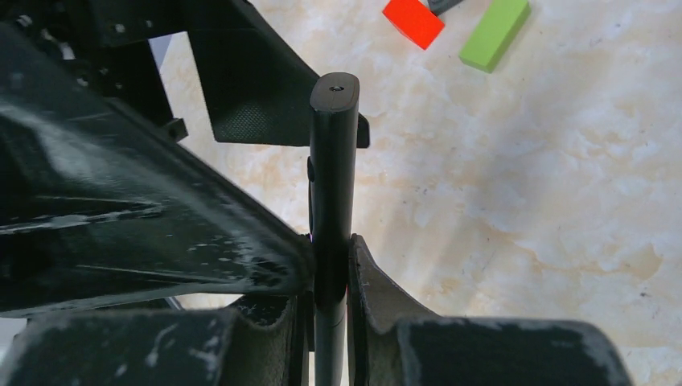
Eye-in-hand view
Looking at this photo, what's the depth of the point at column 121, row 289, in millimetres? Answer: About 89 millimetres.
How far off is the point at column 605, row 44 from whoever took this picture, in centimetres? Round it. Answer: About 22 centimetres.
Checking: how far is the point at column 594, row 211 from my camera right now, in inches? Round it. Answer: About 8 inches.
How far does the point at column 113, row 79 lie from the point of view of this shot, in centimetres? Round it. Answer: About 13 centimetres.
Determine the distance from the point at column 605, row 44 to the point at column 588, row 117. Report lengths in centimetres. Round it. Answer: About 5 centimetres.
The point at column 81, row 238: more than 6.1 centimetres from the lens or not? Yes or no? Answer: Yes.
